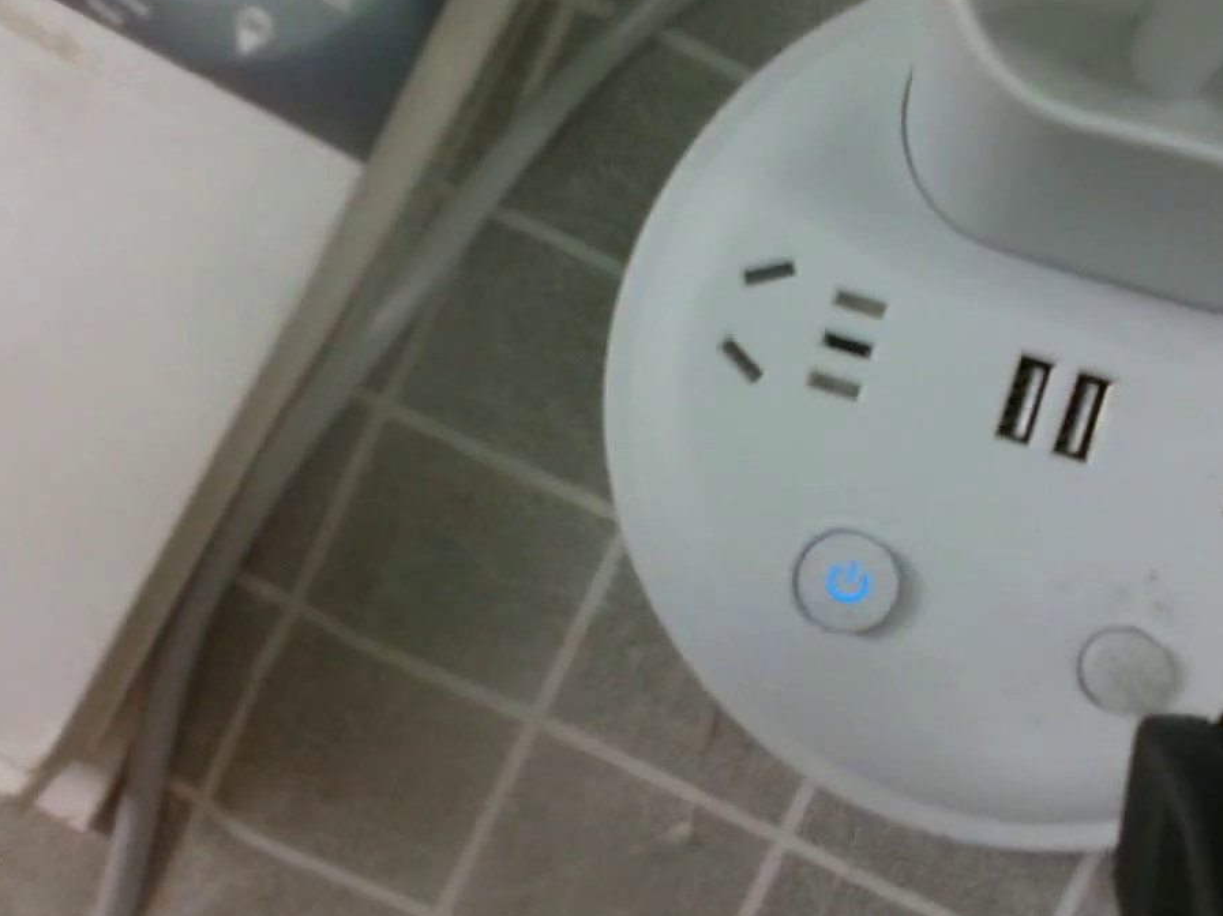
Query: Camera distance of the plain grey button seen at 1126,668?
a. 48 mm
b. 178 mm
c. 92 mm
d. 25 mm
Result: b
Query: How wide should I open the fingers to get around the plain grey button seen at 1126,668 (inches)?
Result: 0.6 in
